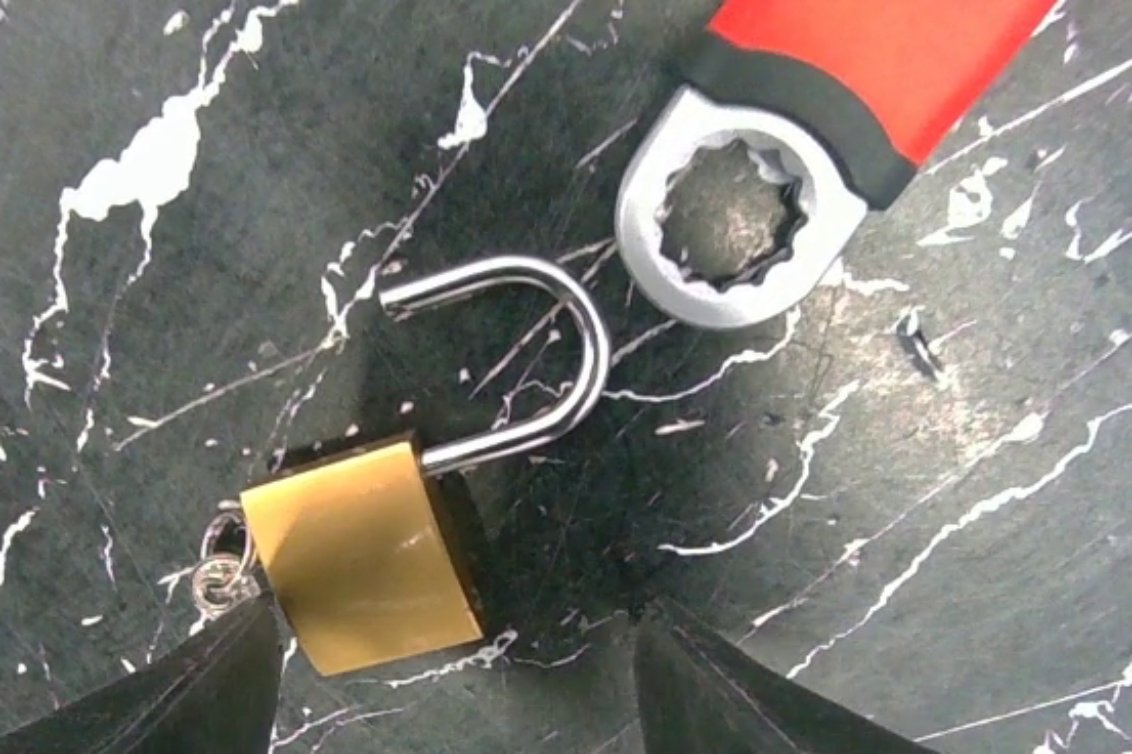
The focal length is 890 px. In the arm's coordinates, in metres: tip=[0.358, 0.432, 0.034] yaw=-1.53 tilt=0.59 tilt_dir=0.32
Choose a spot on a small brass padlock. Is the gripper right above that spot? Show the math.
Small brass padlock: at (346, 523)
Where the gripper would land: (455, 614)
Gap right in the image ≈ -0.017 m
Gap up in the image ≈ 0.016 m
Image right, in the arm's axes = (cos(yaw), sin(yaw)) = (cos(-1.53), sin(-1.53)) = (0.041, -0.999)
Image up, in the arm's axes = (-sin(yaw), cos(yaw)) = (0.999, 0.041)
Move = gap right × image right + gap up × image up = -0.017 × (0.041, -0.999) + 0.016 × (0.999, 0.041) = (0.015, 0.018) m
New position = tip + move = (0.358, 0.432) + (0.015, 0.018) = (0.373, 0.450) m
Length of the move = √(0.015² + 0.018²) = 0.023 m
Lined up (within 0.02 m)? 0.023 ≥ 0.02, so no
